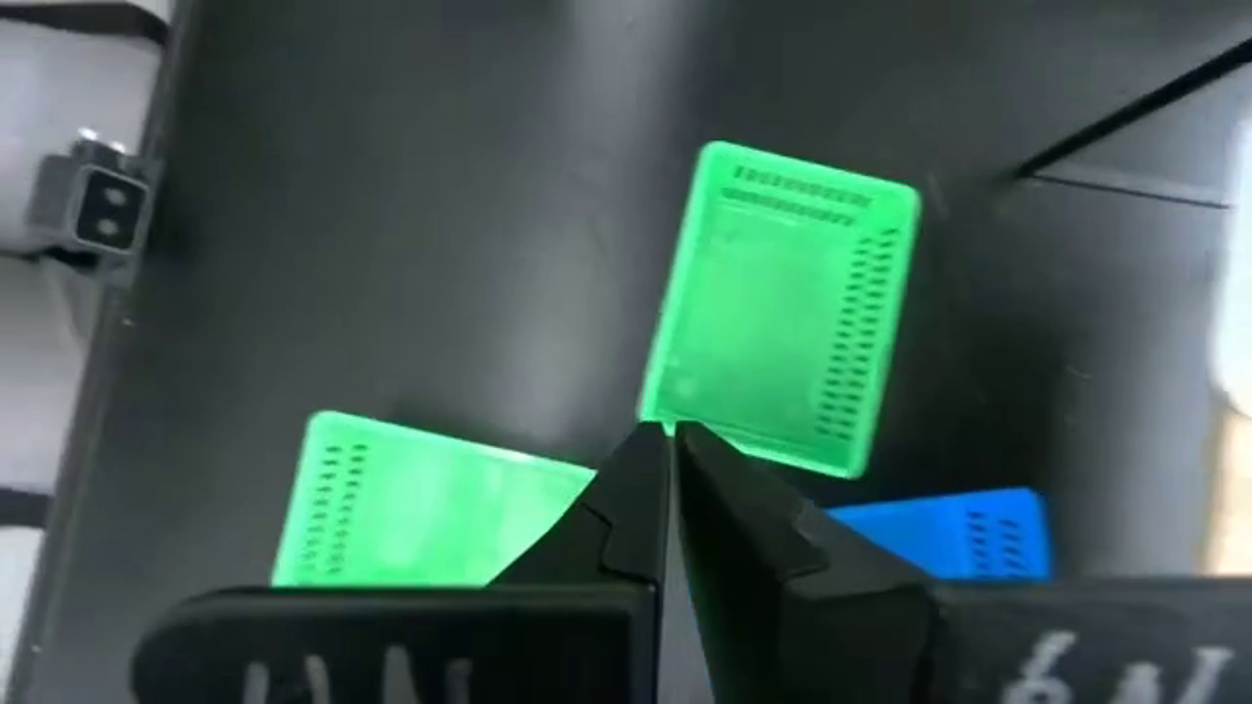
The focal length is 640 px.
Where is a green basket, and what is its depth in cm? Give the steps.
Position in the image: (775, 333)
Endpoints: (670, 283), (892, 336)
Size in pixels = √((892 - 670)² + (336 - 283)²) = 228 px
Physical size ≈ 12.4 cm
Distance = focal length × physical size / size in pixels = 640 × 12.4 / 228 = 34.8 cm
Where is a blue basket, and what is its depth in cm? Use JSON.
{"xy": [971, 536], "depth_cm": 32.6}
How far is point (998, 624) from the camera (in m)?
0.035
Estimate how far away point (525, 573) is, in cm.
6.1
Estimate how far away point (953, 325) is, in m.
0.378
